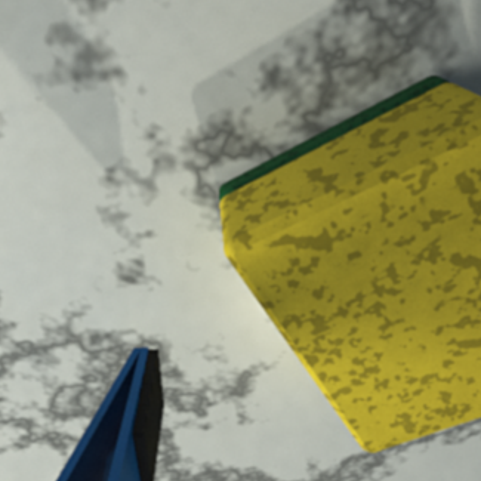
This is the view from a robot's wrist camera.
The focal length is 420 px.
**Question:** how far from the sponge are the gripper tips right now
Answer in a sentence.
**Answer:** Measured at the fingertips, my distance to the sponge is 26 mm.

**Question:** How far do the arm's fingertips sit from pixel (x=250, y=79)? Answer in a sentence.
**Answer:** The separation between the fingertips and pixel (x=250, y=79) measures 71 mm.

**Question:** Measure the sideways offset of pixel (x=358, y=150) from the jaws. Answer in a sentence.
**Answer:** Seen from the wrist camera, pixel (x=358, y=150) is offset from the fingertips by 1 mm to the left.

